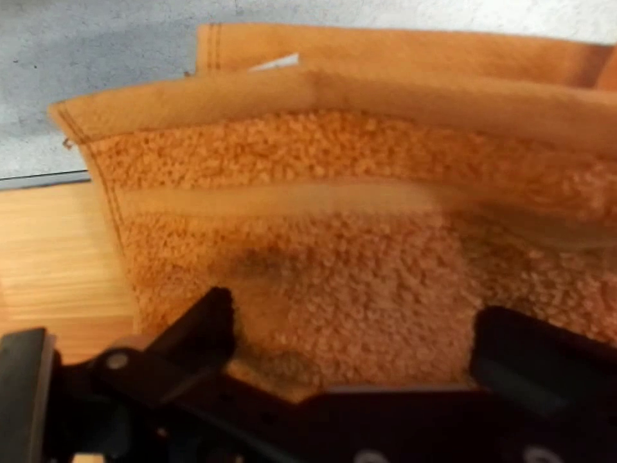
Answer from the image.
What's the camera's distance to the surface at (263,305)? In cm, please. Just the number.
14.6

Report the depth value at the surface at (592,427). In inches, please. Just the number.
3.1

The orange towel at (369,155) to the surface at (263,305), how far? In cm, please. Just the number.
5.6

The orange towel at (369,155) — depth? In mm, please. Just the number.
136

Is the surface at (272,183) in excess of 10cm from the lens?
yes

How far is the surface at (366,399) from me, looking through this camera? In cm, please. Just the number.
9.1

